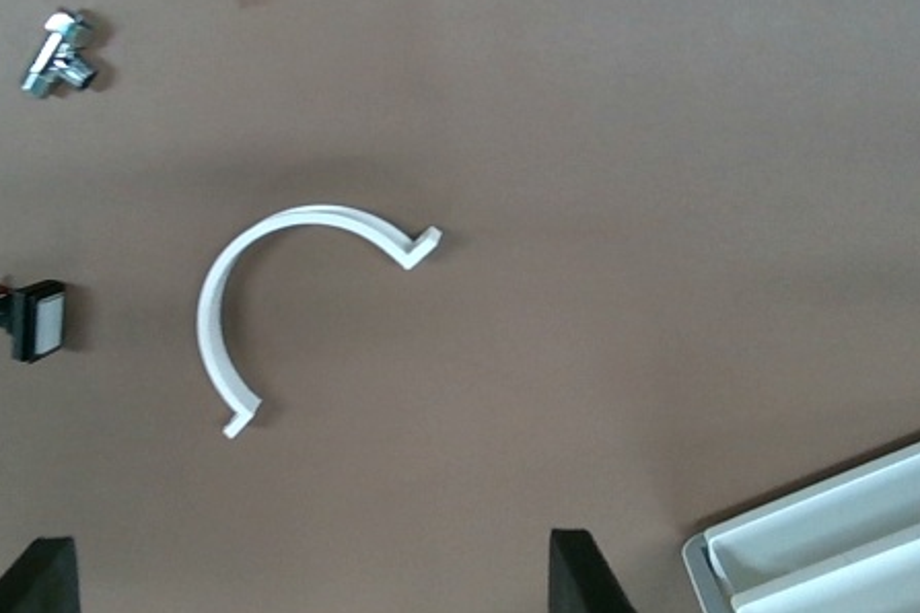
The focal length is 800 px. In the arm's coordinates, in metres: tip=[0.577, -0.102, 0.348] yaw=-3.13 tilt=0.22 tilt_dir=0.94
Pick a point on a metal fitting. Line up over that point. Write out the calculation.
Metal fitting: pixel (60, 54)
Going straight down, the gripper lands at: (426, 200)
Offset right in the picture ≈ -0.226 m
Offset up in the picture ≈ 0.094 m
Picture right, in the arm's axes = (cos(yaw), sin(yaw)) = (cos(-3.13), sin(-3.13)) = (-1.000, -0.012)
Picture up, in the arm's axes = (-sin(yaw), cos(yaw)) = (0.012, -1.000)
Move = offset right * picture right + offset up * picture up = -0.226 * (-1.000, -0.012) + 0.094 * (0.012, -1.000) = (0.227, -0.091) m
Goal = tip + move = (0.577, -0.102) + (0.227, -0.091) = (0.804, -0.193) m
Length of the move = sqrt(0.227^2 + (-0.091)^2) = 0.245 m
Lined up to begin with (within 0.02 m)? 0.245 >= 0.02, so no
